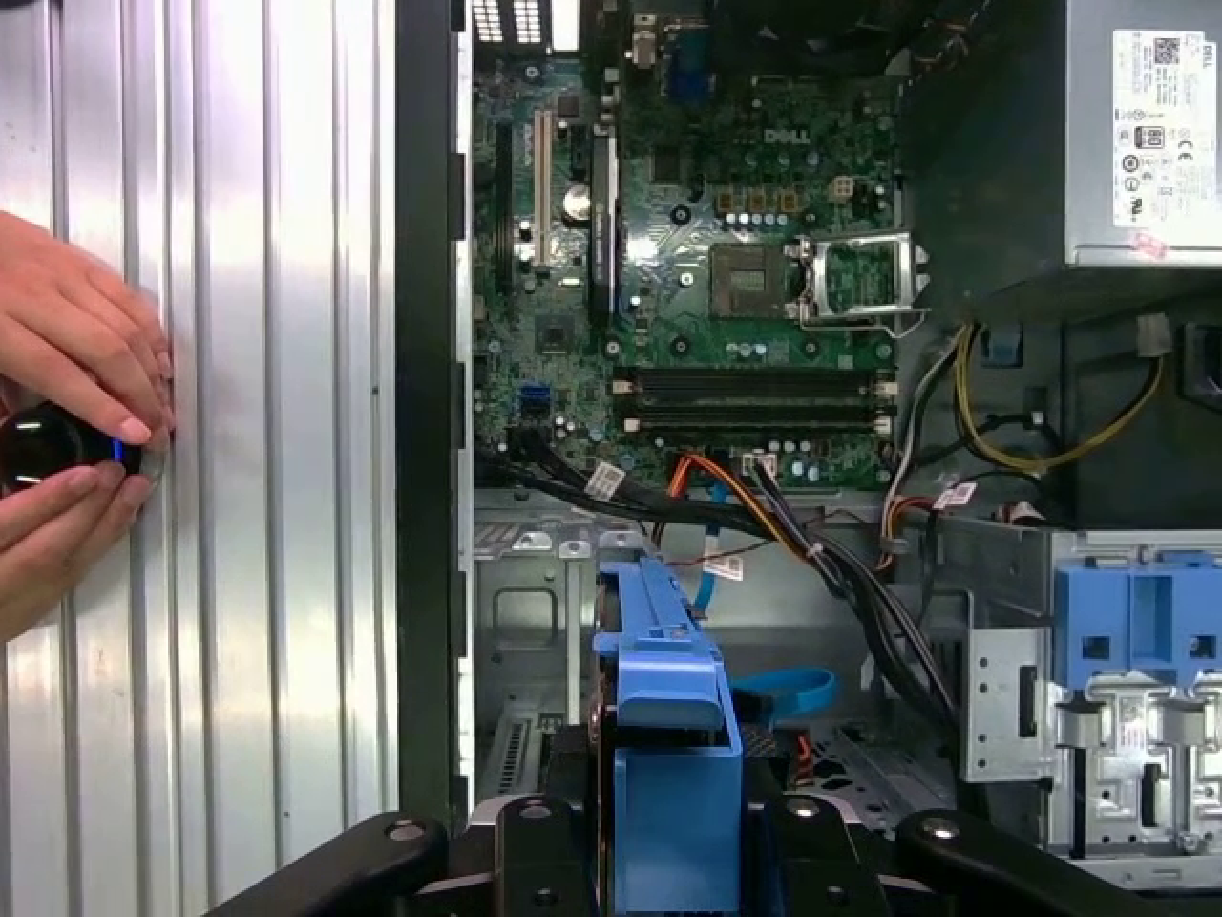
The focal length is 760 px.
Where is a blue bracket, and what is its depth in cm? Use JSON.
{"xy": [676, 726], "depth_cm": 12.3}
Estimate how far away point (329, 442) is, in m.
0.441
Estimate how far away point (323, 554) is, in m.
0.441
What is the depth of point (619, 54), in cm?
41.1
